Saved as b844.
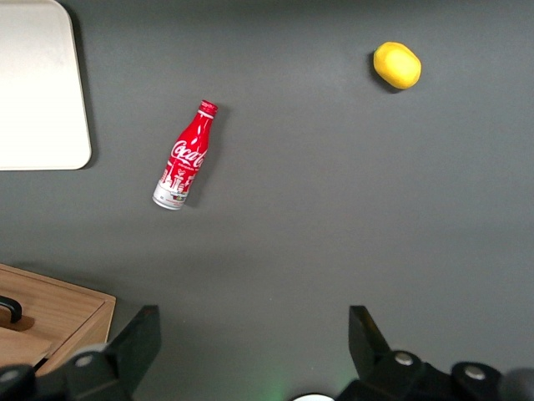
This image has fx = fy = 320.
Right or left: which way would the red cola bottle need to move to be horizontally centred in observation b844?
right
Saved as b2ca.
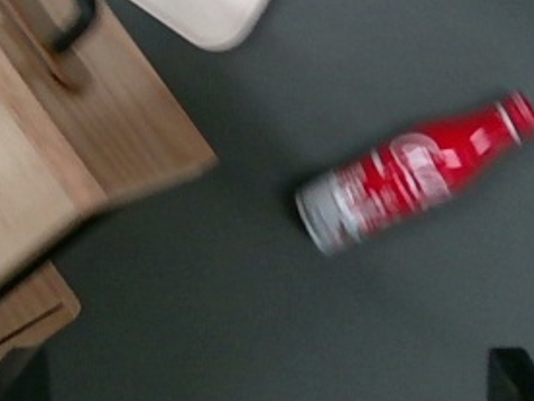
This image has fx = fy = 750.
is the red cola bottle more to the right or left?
right
